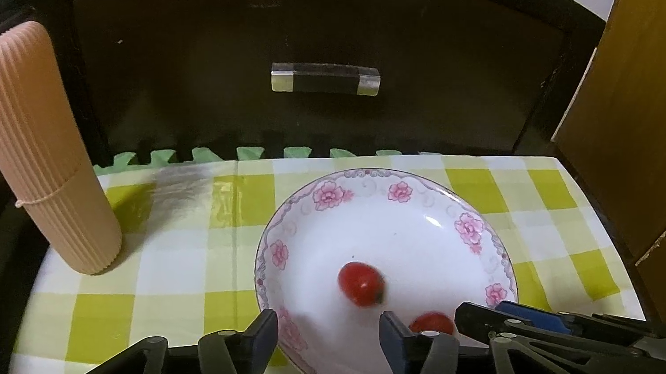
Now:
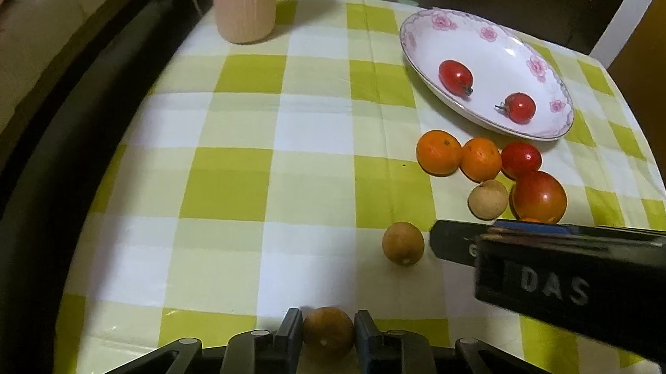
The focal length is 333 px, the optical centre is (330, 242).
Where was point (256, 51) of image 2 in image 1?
[103, 289]
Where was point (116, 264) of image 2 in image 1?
out of view
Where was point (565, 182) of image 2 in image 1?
out of view
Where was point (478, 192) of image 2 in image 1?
out of view
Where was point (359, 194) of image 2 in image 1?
out of view
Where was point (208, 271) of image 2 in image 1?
out of view
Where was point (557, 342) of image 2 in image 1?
out of view
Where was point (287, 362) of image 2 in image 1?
on the gripper
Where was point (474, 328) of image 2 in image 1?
out of view
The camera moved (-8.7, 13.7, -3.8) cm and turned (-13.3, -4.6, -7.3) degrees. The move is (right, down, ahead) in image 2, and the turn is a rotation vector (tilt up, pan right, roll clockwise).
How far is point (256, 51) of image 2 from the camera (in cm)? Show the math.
Same point in image 1: (103, 289)
Lens distortion: too large to triangulate
Estimated depth ≈ 25.8 cm
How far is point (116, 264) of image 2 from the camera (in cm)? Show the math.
Same point in image 1: out of view, so can't triangulate
Estimated depth ≈ 17.1 cm
